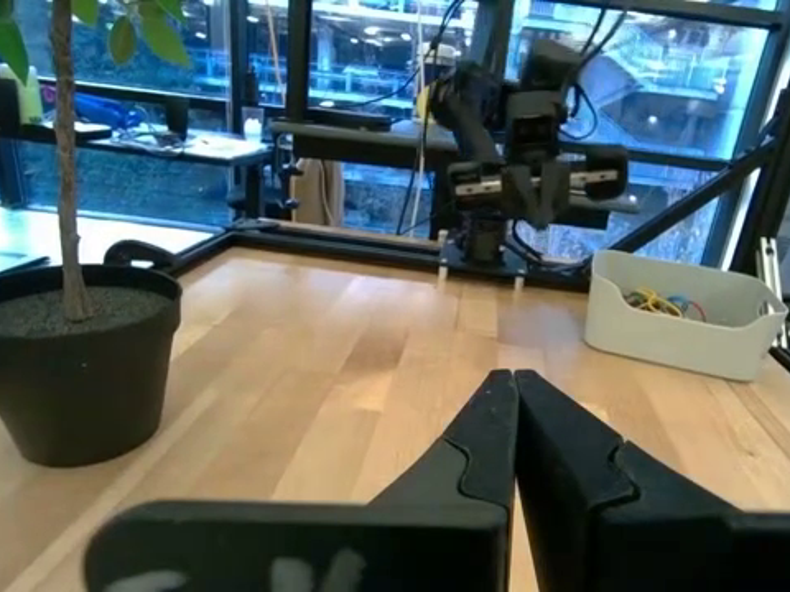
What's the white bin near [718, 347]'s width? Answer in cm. 18.3 cm
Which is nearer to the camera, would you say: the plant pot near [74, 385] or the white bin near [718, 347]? the plant pot
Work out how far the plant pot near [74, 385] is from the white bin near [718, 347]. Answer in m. 0.538 m
